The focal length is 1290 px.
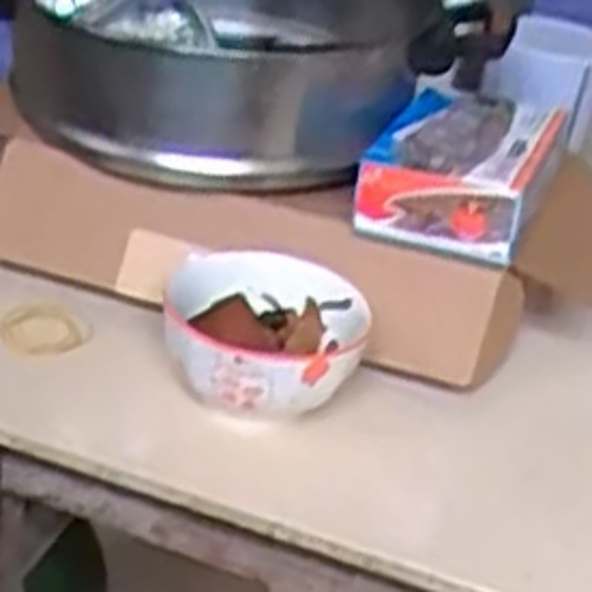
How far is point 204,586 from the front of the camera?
142.4cm

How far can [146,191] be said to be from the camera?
0.95m

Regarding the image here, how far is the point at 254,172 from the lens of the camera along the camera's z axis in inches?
36.67

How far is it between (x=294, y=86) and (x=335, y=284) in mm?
159

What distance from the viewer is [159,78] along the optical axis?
94.3cm

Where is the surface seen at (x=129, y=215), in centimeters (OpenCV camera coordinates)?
(-12.5, -6.0, 97.1)

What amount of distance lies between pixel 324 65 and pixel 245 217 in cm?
12.4

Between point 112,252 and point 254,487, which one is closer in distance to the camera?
point 254,487

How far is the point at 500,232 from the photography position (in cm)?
87.5

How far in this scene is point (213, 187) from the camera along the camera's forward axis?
36.87 inches

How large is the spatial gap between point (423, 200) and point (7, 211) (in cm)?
33.8

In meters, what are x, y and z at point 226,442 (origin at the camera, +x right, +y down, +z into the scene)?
(-0.046, 0.096, 0.843)

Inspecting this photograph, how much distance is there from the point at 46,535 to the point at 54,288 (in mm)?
219

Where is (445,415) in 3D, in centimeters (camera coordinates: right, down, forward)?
(9.7, 7.8, 85.0)

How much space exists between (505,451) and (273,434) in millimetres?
146

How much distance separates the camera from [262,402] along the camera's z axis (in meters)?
0.80

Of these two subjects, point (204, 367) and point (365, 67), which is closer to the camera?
point (204, 367)

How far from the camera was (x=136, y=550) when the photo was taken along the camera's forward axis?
137.9cm

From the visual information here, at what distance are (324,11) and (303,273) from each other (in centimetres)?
32.2

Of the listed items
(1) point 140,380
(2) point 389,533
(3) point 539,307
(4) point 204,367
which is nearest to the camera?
(4) point 204,367

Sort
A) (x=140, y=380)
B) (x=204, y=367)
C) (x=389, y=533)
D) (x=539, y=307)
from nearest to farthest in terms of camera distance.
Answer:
1. (x=204, y=367)
2. (x=389, y=533)
3. (x=140, y=380)
4. (x=539, y=307)

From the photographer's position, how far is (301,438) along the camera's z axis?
83.4 centimetres

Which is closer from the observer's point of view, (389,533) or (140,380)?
(389,533)
